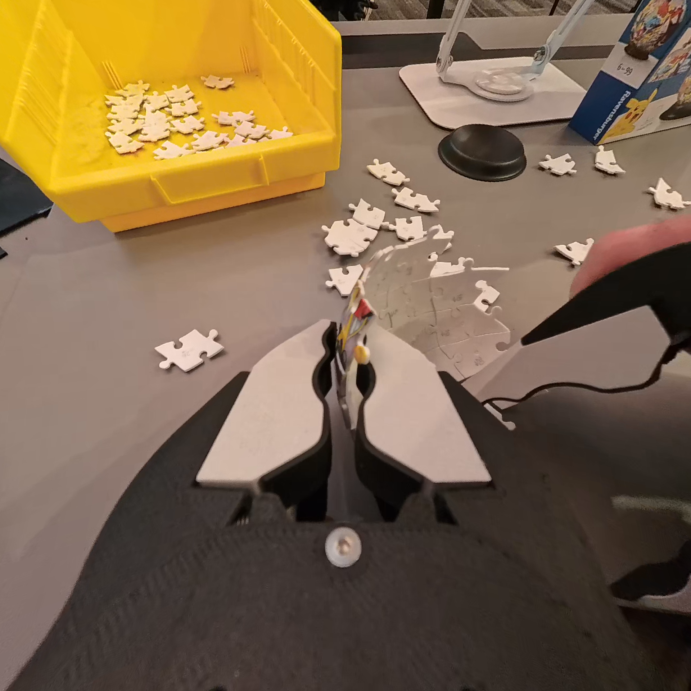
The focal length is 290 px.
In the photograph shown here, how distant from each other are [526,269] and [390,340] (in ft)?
0.619

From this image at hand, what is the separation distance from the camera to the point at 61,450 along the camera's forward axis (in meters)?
0.162

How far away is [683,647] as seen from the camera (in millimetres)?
132

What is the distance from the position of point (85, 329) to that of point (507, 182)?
38.1 cm

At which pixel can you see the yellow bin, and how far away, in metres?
(209, 179), 0.215 metres

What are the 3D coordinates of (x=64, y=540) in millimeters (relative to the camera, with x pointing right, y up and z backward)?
(-138, -96, -142)

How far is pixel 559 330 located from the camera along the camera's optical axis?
112 mm

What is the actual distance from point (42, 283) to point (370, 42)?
0.548 m

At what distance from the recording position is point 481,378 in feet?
0.473

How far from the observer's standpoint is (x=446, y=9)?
8.470 feet

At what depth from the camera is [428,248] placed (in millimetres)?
145

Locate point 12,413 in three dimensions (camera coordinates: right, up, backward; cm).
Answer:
(-19.6, -4.0, -17.0)

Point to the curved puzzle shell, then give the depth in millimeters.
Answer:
(426, 317), 175 millimeters

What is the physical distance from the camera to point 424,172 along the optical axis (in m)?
0.292

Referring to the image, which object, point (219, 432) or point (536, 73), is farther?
point (536, 73)

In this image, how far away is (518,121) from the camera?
336mm

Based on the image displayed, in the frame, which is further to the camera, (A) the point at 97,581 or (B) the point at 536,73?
(B) the point at 536,73

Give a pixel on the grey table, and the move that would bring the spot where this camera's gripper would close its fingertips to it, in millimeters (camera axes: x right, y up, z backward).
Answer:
[112, 299], offset (-169, 23, -68)

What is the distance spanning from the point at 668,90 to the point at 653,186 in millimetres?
100

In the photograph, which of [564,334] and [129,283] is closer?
[564,334]
